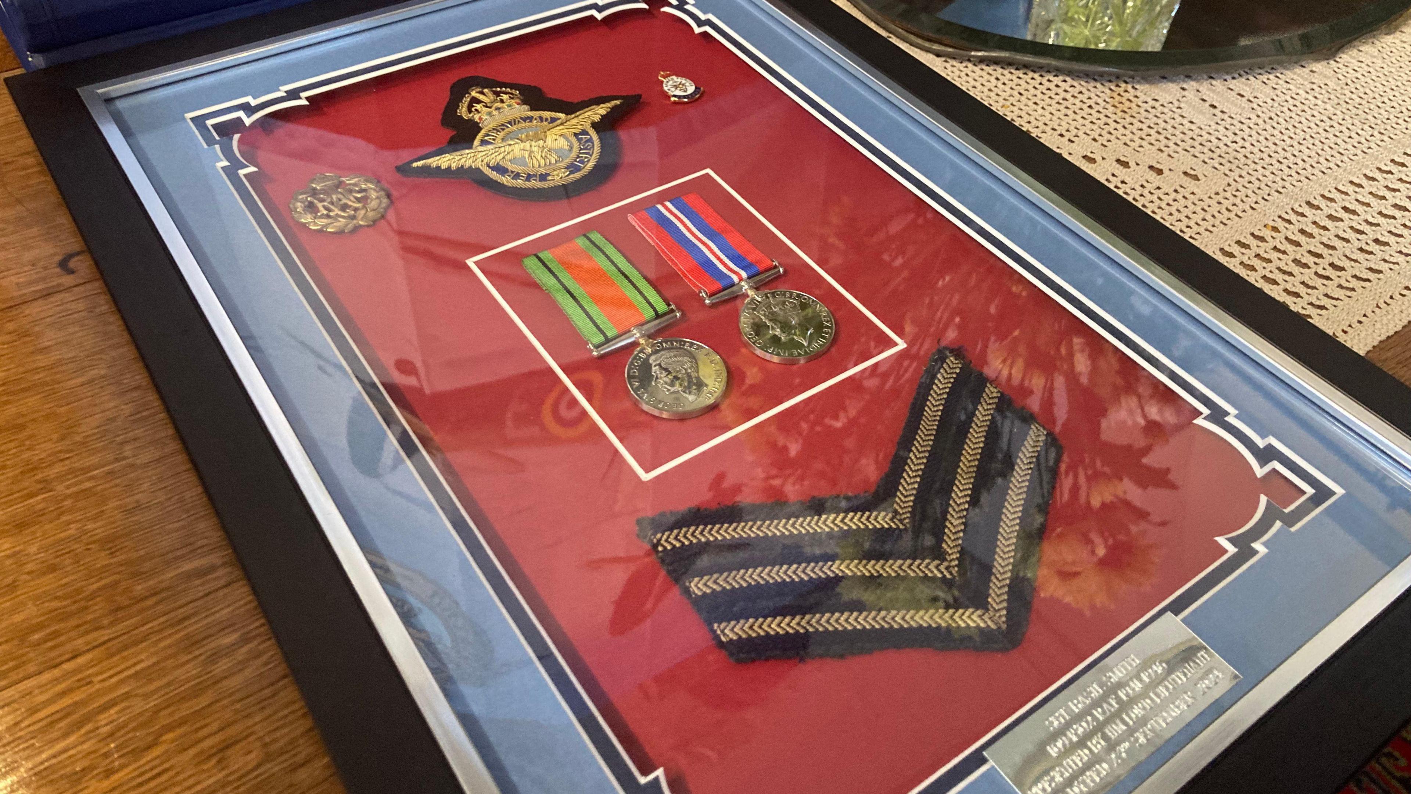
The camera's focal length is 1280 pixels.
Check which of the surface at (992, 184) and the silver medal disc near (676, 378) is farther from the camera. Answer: The surface at (992, 184).
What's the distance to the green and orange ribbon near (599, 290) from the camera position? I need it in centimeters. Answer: 48.0 centimetres.
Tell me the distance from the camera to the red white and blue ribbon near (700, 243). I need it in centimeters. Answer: 49.9 centimetres.
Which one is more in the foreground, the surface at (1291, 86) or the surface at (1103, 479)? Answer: The surface at (1103, 479).
